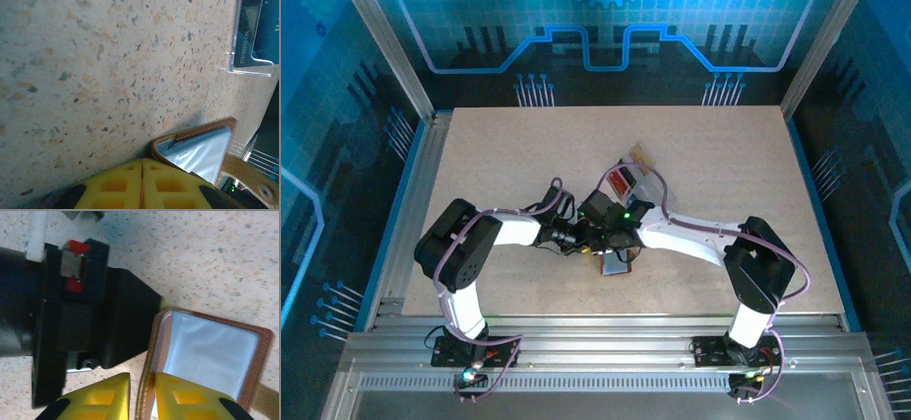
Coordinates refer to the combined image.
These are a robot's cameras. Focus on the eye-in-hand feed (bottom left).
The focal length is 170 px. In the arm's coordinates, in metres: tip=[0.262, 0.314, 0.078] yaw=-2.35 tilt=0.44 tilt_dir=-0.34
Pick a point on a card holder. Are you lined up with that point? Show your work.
Card holder: at (209, 350)
Going straight down, the gripper lands at: (142, 380)
Error right in the image: about 0.045 m
Error up in the image: about 0.003 m
Image right, in the arm's axes = (cos(yaw), sin(yaw)) = (cos(-2.35), sin(-2.35)) = (-0.703, -0.711)
Image up, in the arm's axes = (-sin(yaw), cos(yaw)) = (0.711, -0.703)
Move = error right * image right + error up * image up = 0.045 * (-0.703, -0.711) + 0.003 * (0.711, -0.703) = (-0.030, -0.034) m
New position = tip + move = (0.262, 0.314) + (-0.030, -0.034) = (0.232, 0.280) m
Length of the move = sqrt((-0.030)^2 + (-0.034)^2) = 0.045 m
Lined up (within 0.02 m)? 0.045 >= 0.02, so no
